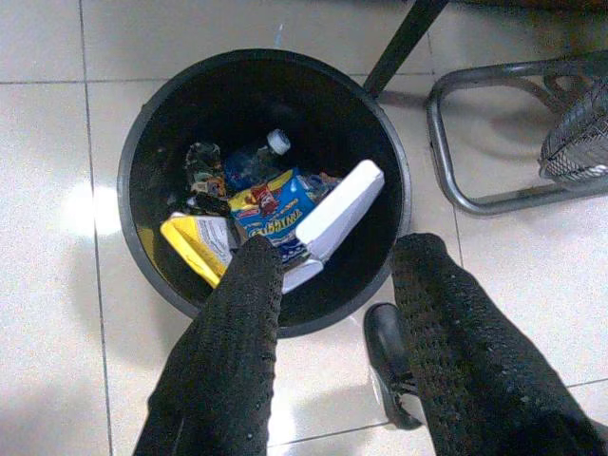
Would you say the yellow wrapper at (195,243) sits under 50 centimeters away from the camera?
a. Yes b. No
a.
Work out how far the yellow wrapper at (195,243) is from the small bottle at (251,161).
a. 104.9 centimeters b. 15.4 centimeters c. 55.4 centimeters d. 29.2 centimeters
b.
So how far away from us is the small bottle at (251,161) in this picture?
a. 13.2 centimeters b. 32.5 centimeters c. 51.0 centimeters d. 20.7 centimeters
c.
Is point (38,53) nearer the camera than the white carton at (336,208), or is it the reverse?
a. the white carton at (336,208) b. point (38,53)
a.
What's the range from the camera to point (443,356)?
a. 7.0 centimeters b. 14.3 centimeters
a.
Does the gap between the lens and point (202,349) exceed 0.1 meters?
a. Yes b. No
b.
